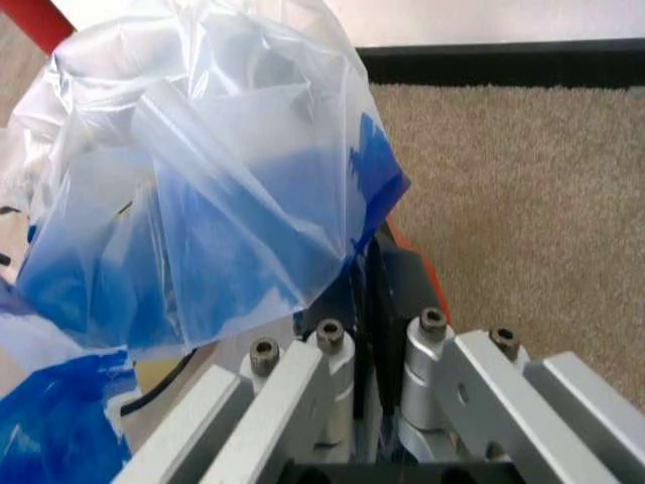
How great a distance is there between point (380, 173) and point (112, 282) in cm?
9.7

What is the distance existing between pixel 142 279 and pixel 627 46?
0.500m

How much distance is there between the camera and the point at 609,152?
374 mm

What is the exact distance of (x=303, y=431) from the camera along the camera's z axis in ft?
0.236

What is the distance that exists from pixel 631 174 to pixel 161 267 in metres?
0.475

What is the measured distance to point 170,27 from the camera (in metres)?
0.125

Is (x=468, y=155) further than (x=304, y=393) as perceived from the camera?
Yes

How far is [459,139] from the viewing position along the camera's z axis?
0.442m

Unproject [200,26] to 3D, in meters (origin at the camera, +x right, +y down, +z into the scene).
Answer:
(-0.044, -0.061, 0.121)

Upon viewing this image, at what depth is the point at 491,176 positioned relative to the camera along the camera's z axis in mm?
412

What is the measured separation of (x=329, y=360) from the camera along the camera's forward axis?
8.8cm

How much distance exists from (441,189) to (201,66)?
0.373m

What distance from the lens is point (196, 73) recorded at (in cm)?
11.8

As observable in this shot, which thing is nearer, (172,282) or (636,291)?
(172,282)

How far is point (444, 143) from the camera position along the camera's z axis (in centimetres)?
44.7

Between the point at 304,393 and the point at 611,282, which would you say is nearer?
the point at 304,393

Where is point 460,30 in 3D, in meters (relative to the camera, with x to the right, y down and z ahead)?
(0.180, -0.205, 0.416)
